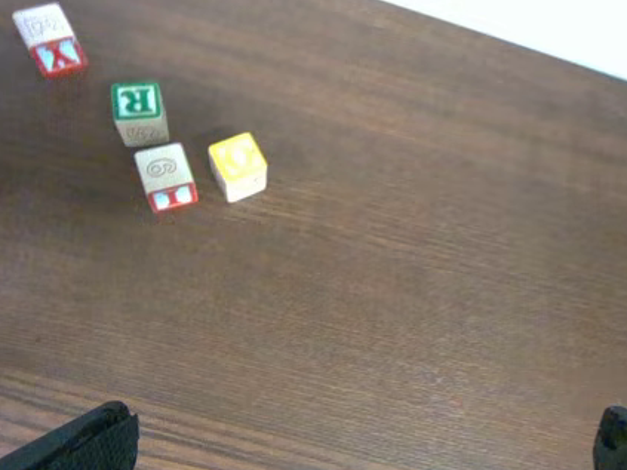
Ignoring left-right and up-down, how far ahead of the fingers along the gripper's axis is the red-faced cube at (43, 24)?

29.0 cm

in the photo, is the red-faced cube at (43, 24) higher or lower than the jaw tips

Higher

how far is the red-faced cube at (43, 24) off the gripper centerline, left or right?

Left by 22.2 cm

